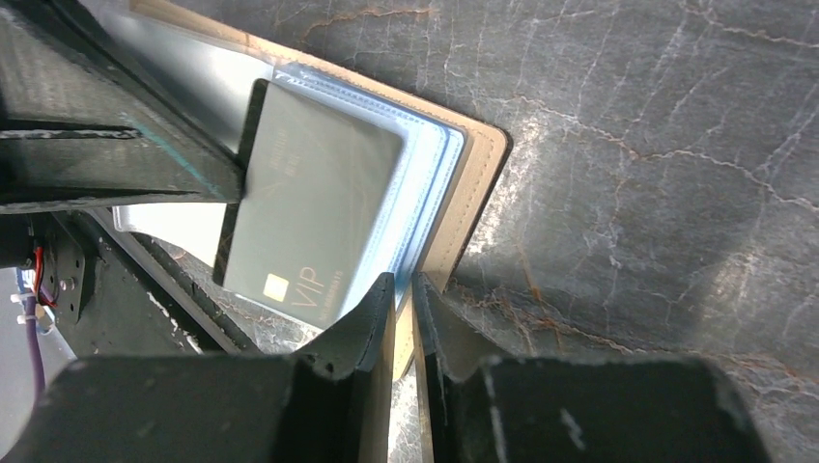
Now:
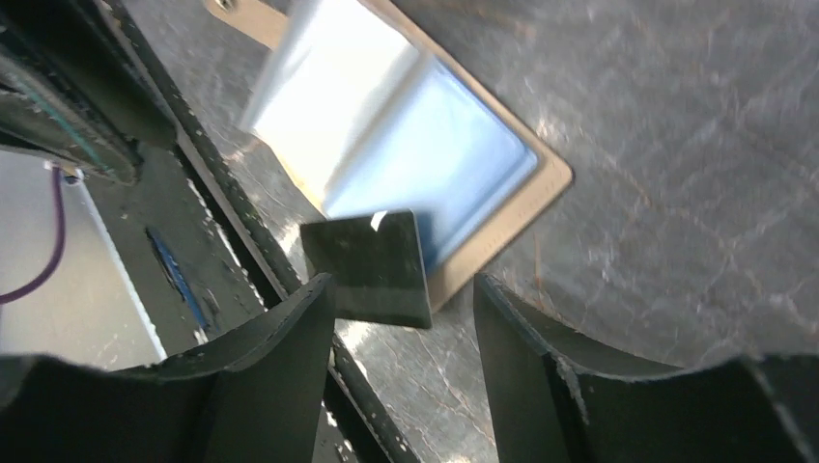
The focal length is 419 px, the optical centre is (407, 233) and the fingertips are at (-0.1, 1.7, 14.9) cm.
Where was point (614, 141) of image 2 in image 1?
[568, 97]
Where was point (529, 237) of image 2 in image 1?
[507, 241]
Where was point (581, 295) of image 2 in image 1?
[594, 295]
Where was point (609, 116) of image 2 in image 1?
[551, 70]
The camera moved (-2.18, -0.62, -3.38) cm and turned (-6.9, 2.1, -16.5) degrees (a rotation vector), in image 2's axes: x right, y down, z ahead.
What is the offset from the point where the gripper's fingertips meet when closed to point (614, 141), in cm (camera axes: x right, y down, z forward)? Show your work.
Same point in image 1: (568, 97)
Lens distortion: small
Corrected for the turn = (568, 97) rotated by (6.9, -2.1, 16.5) degrees = (597, 94)
Disparity in y = 94 - 141 = -47 px
Pixels from centre = 94 - 233 = -139 px
Depth = (focal length * move down - pixels from centre * move ahead) / disparity = (419 * (-0.62) - (-139) * (-3.38)) / (-47) = (-259.78 - 469.82) / (-47) = -729.6 / (-47) = 15.5 cm
Right of the camera = (x - centre x) * depth / focal length = (614 - 407) * 15.5 / 419 = 7.7 cm
Down from the camera = (y - centre y) * depth / focal length = (141 - 233) * 15.5 / 419 = -3.4 cm
Offset = (right, down, depth) - fingertips = (7.7, -3.4, 15.5) - (-0.1, 1.7, 14.9) = (7.8, -5.1, 0.6) cm
Would closing now pinch that exact spot? no
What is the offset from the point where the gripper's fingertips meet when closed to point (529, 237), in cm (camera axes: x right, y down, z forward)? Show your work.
Same point in image 1: (507, 241)
Lens distortion: small
Corrected for the turn = (507, 241) rotated by (6.9, -2.1, 16.5) degrees = (492, 217)
Disparity in x = 492 - 529 = -37 px
Pixels from centre = 492 - 407 = 85 px
Depth = (focal length * move right - pixels from centre * move ahead) / disparity = (419 * (-2.18) - 85 * (-3.38)) / (-37) = (-913.42 - (-287.3)) / (-37) = -626.12 / (-37) = 16.9 cm
Right of the camera = (x - centre x) * depth / focal length = (529 - 407) * 16.9 / 419 = 4.9 cm
Down from the camera = (y - centre y) * depth / focal length = (237 - 233) * 16.9 / 419 = 0.2 cm
Offset = (right, down, depth) - fingertips = (4.9, 0.2, 16.9) - (-0.1, 1.7, 14.9) = (5.0, -1.5, 2.0) cm
Would closing now pinch that exact spot? no
